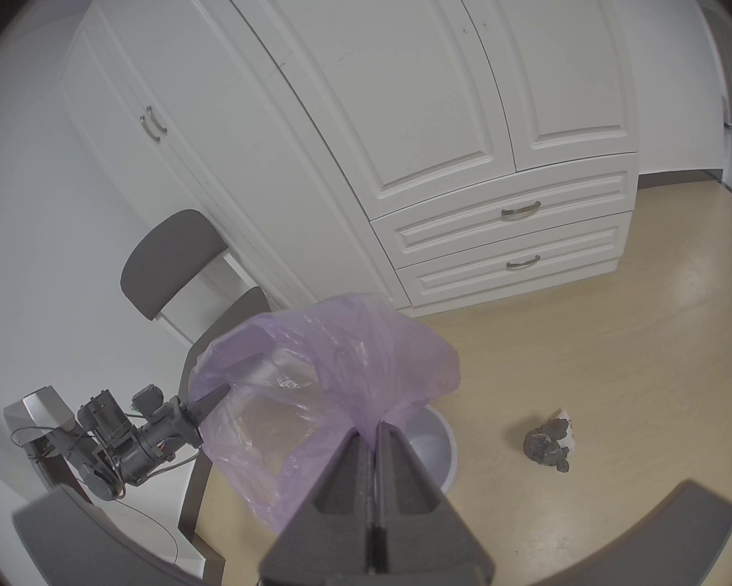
Question: Distance of point column 325, row 213 relative to point column 332, row 162, in cm?
Answer: 14.3

Question: Tell me how far into the scene point column 325, row 213 sits, measured from the camera. (Unit: cm)
Answer: 61.3

Question: How far is point column 487, row 249 from me, looking through this camera, in cm?
Answer: 61.3

Question: What depth would a depth sensor at the camera report for point column 275, row 284, in cm?
Answer: 84.2

Question: Estimate how far from the lens point column 306, row 250 is. (Unit: cm)
Answer: 71.2

Question: distance from camera to point column 457, row 153, in cm?
Answer: 45.8

Question: What distance is point column 332, row 162 from the camera at, in cm?
Answer: 51.1

Question: From the camera, how far is point column 230, row 301, in cm?
Answer: 94.9

